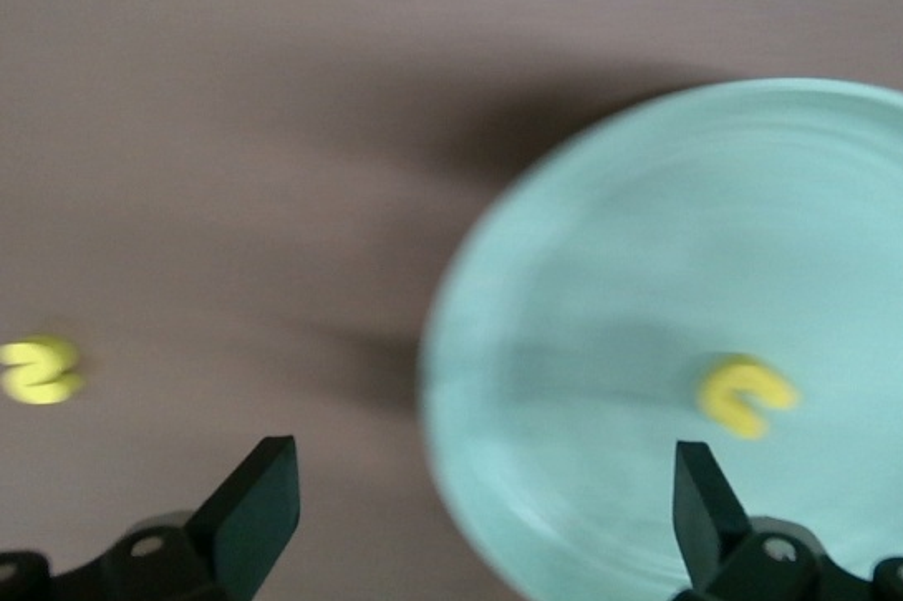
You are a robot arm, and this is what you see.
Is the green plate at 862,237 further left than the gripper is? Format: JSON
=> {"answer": false}
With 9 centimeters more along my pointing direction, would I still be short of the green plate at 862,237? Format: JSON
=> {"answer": false}
